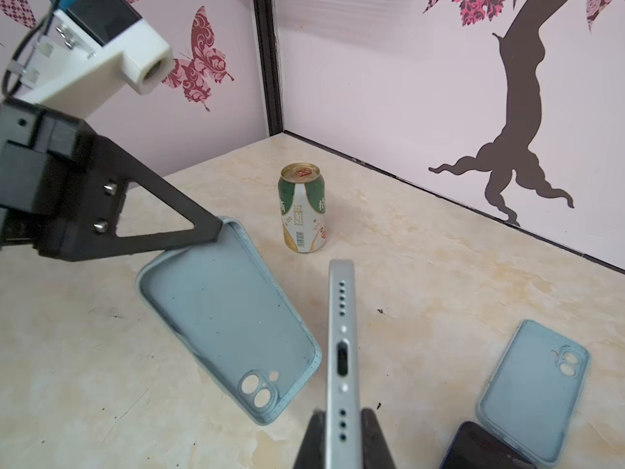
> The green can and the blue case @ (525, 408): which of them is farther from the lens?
The green can.
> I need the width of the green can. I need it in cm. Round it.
6 centimetres.
